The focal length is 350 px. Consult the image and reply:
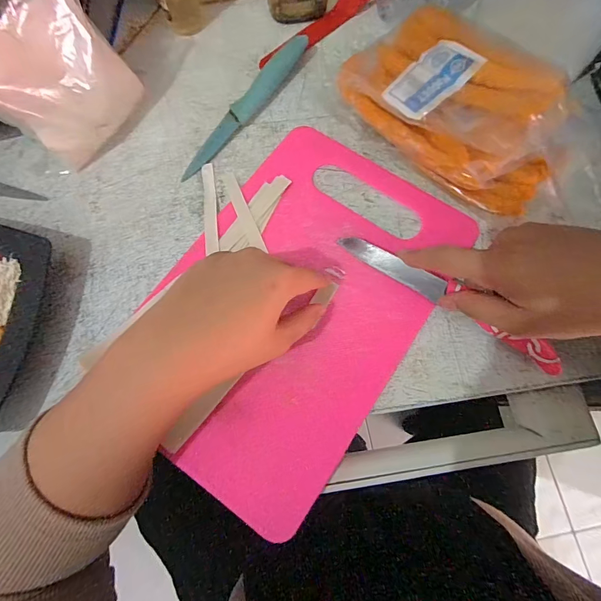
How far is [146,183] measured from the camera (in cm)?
31.6

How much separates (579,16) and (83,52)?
0.382 m

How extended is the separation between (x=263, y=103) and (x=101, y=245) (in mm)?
197

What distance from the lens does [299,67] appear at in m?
0.352

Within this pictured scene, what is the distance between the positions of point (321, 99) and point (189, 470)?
338 millimetres

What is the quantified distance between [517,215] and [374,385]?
186 mm

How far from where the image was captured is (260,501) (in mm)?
244

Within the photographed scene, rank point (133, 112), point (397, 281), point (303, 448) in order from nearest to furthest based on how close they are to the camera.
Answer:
point (303, 448) → point (397, 281) → point (133, 112)

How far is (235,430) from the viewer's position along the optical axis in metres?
0.260

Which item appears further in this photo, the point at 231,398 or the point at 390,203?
the point at 390,203

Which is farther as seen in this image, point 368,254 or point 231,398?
point 368,254

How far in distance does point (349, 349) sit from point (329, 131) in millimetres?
204

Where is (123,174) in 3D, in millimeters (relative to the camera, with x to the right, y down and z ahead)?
(-160, -114, 320)

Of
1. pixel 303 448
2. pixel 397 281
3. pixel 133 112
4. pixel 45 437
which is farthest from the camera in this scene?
pixel 133 112

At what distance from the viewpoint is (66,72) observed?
0.268m

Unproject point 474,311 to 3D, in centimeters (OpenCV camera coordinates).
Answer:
(12.1, 0.8, 24.5)

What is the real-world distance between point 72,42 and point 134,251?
0.157m

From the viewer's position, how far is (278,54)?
335mm

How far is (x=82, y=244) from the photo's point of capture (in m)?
0.301

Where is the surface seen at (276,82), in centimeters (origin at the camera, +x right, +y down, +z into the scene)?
(-2.3, -20.9, 33.8)

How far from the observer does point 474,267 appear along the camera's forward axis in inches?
8.79

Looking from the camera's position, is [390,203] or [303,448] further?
[390,203]

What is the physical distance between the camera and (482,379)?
0.887ft
